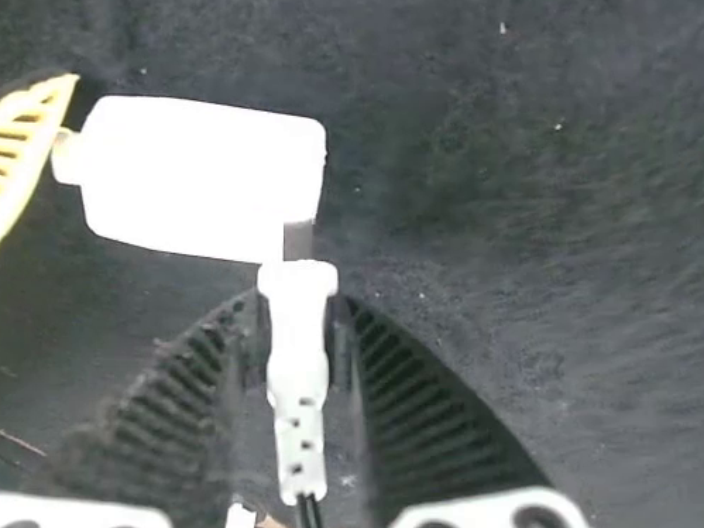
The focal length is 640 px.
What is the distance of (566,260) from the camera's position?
159mm

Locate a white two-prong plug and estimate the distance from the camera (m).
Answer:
(299, 384), 0.123 m

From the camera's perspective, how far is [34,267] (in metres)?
0.175

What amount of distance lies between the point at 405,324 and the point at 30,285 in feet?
0.348

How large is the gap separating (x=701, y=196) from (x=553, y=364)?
0.063 metres

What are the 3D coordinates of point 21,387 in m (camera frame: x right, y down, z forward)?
(-0.109, 0.041, 0.212)

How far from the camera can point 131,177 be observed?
5.08 inches

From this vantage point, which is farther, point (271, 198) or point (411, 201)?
point (411, 201)

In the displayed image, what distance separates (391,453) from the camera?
9.2 centimetres

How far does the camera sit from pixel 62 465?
8.5 centimetres

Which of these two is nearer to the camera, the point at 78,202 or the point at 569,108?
the point at 569,108

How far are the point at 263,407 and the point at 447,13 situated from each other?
0.449 feet

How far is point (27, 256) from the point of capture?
0.564 feet

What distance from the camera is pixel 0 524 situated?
7.5 centimetres

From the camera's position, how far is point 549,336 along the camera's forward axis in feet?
0.584

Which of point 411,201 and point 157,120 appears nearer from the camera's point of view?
point 157,120

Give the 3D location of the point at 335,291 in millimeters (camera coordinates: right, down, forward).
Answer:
(-3, 6, 131)

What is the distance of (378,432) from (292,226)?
0.051m

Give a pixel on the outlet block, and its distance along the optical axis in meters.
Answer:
(202, 177), 0.127 meters
